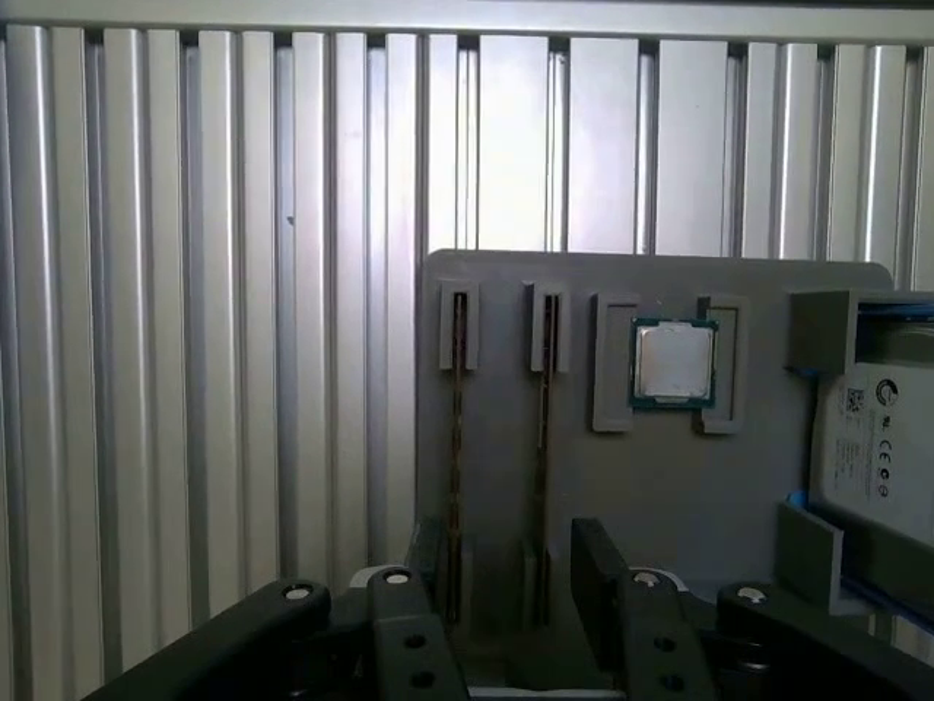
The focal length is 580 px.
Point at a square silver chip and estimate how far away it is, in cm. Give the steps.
Location: (673, 373)
Endpoints: (672, 402), (675, 322)
Apparent size = sqrt((675 - 672)^2 + (402 - 322)^2) = 80 px
Real size: about 3.3 cm
Depth = focal length * real size / apparent size = 580 * 3.3 / 80 = 23.9 cm
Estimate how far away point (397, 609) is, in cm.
9.9
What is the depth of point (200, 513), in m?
0.26
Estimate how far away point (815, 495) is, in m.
0.24
